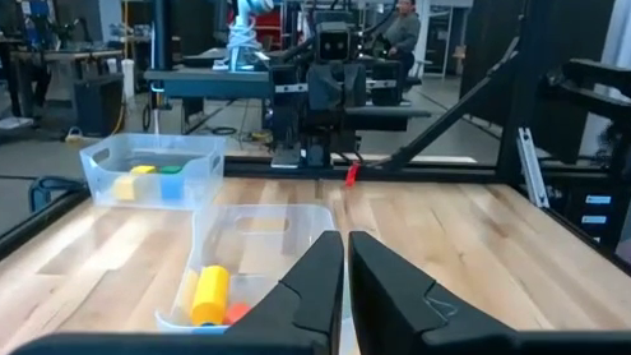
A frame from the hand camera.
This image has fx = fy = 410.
depth margin the spot at 64,0 over the spot at 406,124:
127 in.
depth margin the spot at 274,281 over the spot at 478,318:
15 in.
depth margin the spot at 506,115 over the spot at 314,18:
5 in.
the spot at 5,44 camera depth:
143 in.
